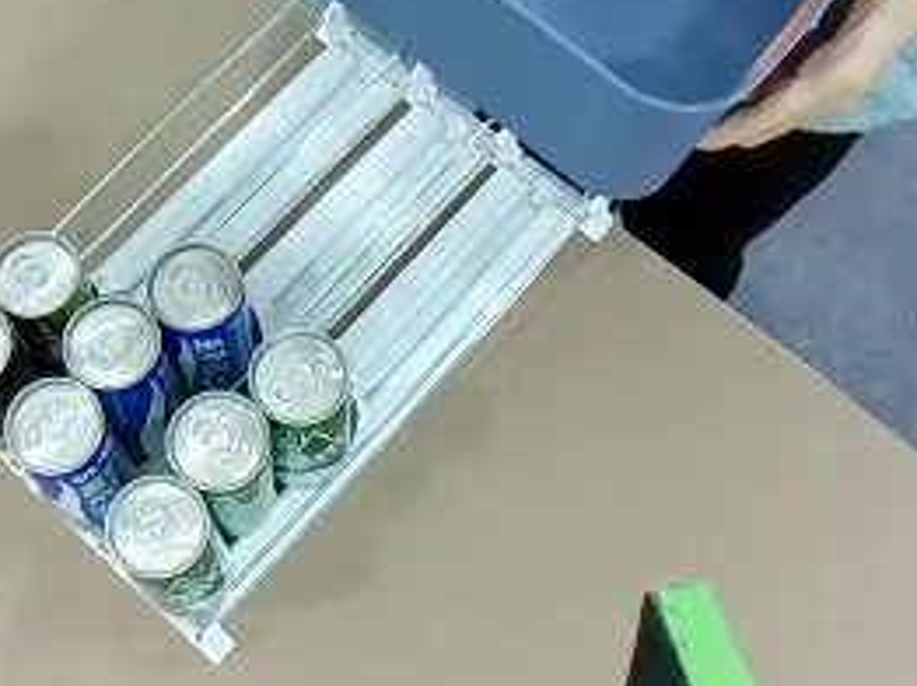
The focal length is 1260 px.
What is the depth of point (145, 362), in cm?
64.0
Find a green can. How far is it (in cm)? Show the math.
Position in the image: (302, 386)
Edges: (266, 417), (350, 393)
Size in pixels = √((350 − 266)² + (417 − 393)²) = 87 px
Physical size ≈ 4.4 cm
Depth = focal length × physical size ÷ size in pixels = 1260 × 4.4 ÷ 87 = 63.7 cm
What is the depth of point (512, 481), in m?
0.745
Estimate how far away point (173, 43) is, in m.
0.893
